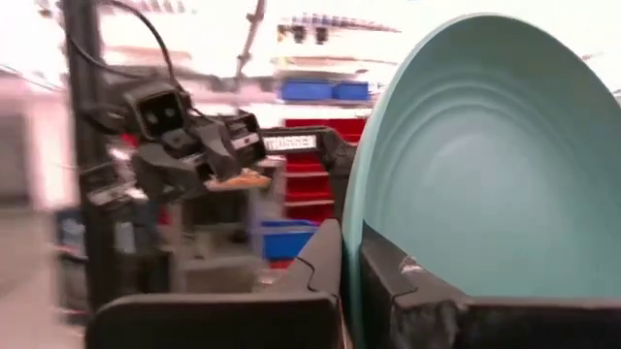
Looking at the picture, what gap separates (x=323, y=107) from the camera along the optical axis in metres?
3.56

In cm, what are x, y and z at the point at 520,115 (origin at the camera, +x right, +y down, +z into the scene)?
(11.6, -3.3, 17.2)

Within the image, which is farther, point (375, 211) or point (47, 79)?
point (47, 79)

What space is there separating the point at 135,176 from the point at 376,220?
0.27 metres

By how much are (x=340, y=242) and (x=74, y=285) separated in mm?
2557

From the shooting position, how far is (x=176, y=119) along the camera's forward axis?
33.5 cm

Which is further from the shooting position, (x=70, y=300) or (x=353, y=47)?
(x=353, y=47)

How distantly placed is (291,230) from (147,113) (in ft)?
7.35

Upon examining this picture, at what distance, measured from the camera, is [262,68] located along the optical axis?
168.93 inches

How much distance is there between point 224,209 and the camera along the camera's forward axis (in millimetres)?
3086

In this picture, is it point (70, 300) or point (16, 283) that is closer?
point (70, 300)

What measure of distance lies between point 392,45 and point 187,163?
4752mm

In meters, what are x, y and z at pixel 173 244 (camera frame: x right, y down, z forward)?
(-0.956, 0.480, 2.146)

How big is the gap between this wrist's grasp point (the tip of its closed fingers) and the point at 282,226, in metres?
2.54

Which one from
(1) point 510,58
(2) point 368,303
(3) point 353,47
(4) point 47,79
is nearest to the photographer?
(2) point 368,303

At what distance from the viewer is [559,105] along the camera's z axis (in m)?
0.17

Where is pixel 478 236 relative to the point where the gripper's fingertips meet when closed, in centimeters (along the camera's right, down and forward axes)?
(7.1, 1.1, 4.2)

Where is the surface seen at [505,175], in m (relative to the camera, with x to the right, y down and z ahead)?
(0.102, 0.000, 0.163)

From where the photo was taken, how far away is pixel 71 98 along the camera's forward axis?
382 millimetres

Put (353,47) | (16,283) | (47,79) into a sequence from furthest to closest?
(353,47)
(47,79)
(16,283)

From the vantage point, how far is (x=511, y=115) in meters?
0.17

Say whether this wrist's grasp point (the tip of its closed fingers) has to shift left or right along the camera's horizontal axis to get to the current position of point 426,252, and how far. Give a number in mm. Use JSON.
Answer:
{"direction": "right", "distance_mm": 41}

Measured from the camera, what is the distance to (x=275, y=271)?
2494 millimetres

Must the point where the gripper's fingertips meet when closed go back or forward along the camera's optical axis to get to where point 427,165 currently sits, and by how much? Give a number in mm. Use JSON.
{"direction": "forward", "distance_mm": 40}

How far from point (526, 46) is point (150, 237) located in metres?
2.32

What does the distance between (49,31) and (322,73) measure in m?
3.18

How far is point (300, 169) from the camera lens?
3292mm
